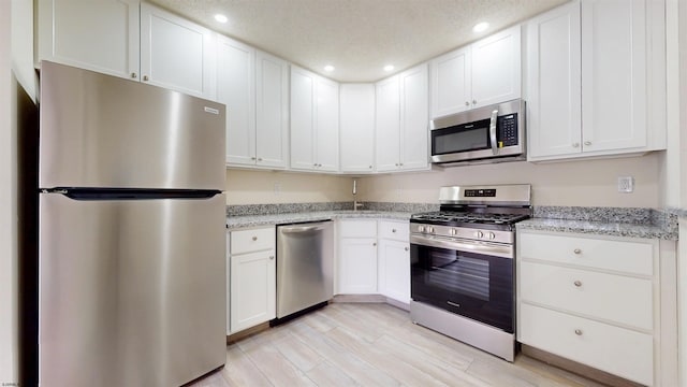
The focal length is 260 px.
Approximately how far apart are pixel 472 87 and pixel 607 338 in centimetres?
201

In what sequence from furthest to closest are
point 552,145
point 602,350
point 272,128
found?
point 272,128, point 552,145, point 602,350

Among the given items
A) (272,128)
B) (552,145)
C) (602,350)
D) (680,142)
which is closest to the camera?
(680,142)

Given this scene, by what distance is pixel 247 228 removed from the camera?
2.10m

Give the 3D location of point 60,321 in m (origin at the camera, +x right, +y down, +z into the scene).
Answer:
(-1.30, 0.59, 1.20)

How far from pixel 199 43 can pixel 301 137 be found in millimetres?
1162

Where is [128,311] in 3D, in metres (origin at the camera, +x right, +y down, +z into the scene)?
(-1.12, 0.61, 1.37)

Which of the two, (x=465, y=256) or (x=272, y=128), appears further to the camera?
(x=272, y=128)

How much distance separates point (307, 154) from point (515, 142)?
1.93m

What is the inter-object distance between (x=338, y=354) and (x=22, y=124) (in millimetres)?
2234

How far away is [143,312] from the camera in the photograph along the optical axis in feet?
4.65

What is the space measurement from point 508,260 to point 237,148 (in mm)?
2304

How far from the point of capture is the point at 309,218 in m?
2.51

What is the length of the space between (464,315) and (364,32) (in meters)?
2.44

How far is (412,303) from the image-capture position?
238 centimetres

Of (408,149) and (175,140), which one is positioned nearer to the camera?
(175,140)

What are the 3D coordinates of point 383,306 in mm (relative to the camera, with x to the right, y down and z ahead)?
(419, 1178, 2727)

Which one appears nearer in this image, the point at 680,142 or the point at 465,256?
the point at 680,142

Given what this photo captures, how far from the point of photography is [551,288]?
5.68 ft

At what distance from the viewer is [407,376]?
66.4 inches

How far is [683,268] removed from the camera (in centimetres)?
131

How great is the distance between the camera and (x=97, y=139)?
50.5 inches

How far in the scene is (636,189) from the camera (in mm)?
1852
